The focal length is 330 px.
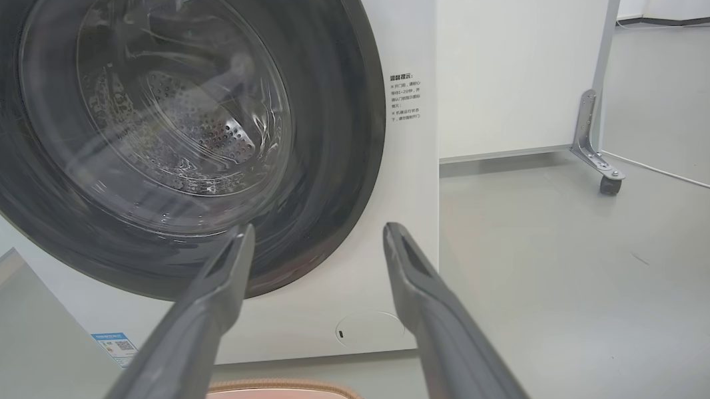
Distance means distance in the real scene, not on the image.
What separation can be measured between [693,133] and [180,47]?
5.256ft

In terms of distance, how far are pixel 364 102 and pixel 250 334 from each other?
41.5 centimetres

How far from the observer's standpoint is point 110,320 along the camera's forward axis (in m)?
0.487

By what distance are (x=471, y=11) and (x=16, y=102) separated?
3.134 ft

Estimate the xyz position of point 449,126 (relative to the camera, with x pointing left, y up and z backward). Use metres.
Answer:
(-0.288, 0.223, -1.052)

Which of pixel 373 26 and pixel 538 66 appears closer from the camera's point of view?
pixel 373 26

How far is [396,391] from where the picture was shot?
541 millimetres

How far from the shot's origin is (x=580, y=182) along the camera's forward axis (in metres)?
1.041

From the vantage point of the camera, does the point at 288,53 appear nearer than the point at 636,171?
Yes

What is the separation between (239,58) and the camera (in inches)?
14.35

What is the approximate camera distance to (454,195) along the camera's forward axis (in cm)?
109.5

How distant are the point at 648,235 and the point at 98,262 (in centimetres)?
110.1

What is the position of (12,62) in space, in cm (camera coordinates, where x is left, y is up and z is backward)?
(35.9, 14.6, -31.8)

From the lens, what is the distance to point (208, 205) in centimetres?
43.3

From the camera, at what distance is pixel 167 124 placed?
15.83 inches

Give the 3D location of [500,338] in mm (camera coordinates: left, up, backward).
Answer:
(-268, -256, -605)

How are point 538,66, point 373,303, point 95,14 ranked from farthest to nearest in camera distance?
point 538,66, point 373,303, point 95,14

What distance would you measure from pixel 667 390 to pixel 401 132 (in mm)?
563

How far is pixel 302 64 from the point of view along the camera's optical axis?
0.341 metres

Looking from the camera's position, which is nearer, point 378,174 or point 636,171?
point 378,174

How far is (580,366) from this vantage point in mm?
539

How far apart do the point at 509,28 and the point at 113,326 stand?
1118 millimetres

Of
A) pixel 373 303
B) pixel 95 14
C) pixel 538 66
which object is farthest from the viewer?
pixel 538 66
